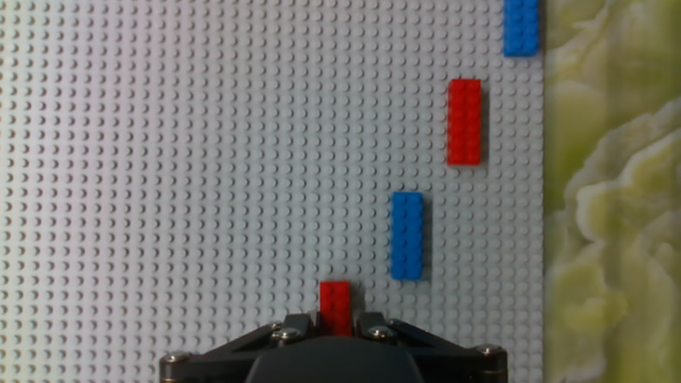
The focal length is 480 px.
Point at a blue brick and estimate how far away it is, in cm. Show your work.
Pixel: (405, 234)
Opposite edges: (407, 192), (407, 279)
Size in pixels = 279 - 192 = 87 px
Real size ~ 4.7 cm
Distance = focal length * real size / size in pixels = 480 * 4.7 / 87 = 25.9 cm
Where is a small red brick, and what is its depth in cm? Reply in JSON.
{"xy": [335, 300], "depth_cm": 25.6}
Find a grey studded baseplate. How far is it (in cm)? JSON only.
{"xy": [192, 160], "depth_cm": 26.5}
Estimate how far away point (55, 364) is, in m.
0.256
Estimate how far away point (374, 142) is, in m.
0.270
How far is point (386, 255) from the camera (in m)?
0.267
